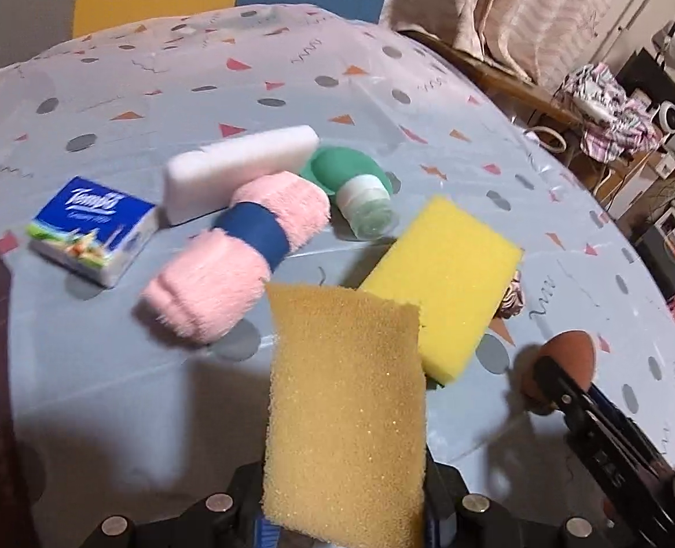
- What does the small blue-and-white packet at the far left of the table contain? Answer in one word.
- Tissues
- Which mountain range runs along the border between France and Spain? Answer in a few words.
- The Pyrenees
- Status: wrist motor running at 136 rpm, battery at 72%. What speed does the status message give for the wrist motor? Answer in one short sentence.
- The wrist motor is running at 136 rpm.
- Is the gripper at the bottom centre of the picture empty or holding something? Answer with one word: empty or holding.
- Holding
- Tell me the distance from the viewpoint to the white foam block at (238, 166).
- 19.6cm
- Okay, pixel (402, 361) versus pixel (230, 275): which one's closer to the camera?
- Pixel (402, 361)
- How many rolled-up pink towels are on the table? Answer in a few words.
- One pink towel
